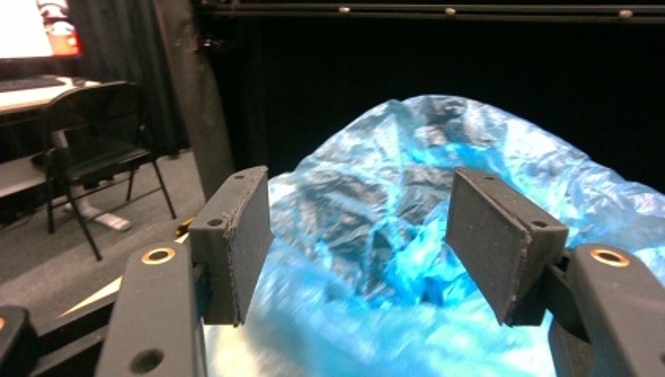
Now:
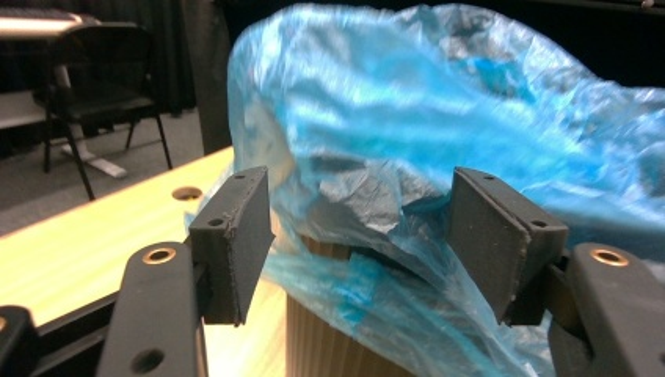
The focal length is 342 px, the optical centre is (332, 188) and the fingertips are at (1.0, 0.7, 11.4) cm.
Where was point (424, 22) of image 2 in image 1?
[397, 114]
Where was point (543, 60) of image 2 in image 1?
[525, 147]
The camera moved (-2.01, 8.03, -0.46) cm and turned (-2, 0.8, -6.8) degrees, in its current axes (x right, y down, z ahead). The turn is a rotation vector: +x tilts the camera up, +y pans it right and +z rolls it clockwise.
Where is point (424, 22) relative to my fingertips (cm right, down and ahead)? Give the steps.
Match in image 1: (397, 114)
Lens distortion: small
Corrected for the turn = (397, 114) rotated by (2, -0.8, 6.8) degrees = (402, 110)
Parallax in y = 110 − 22 = 88 px
Pixels from centre = 110 − 188 = -78 px
Depth = (focal length × move down − pixels from centre × move ahead) / parallax = (342 × 8.03 − (-78) × (-0.46)) / 88 = (2746.26 − 35.88) / 88 = 2710.38 / 88 = 30.8 cm
Right of the camera ≈ 8.3 cm
Down from the camera ≈ -15.1 cm
Offset = (right, down, depth) − fingertips = (8.3, -15.1, 30.8) − (1.0, 0.7, 11.4) = (7.3, -15.8, 19.4) cm
Between the fingers? no
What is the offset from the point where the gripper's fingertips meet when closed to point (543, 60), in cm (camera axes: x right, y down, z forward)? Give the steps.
Match in image 1: (525, 147)
Lens distortion: small
Corrected for the turn = (525, 147) rotated by (2, -0.8, 6.8) degrees = (524, 158)
Parallax in y = 158 − 60 = 98 px
Pixels from centre = 158 − 188 = -30 px
Depth = (focal length × move down − pixels from centre × move ahead) / parallax = (342 × 8.03 − (-30) × (-0.46)) / 98 = (2746.26 − 13.8) / 98 = 2732.46 / 98 = 27.9 cm
Right of the camera ≈ 17.4 cm
Down from the camera ≈ -10.6 cm
Offset = (right, down, depth) − fingertips = (17.4, -10.6, 27.9) − (1.0, 0.7, 11.4) = (16.4, -11.3, 16.5) cm
Between the fingers? no
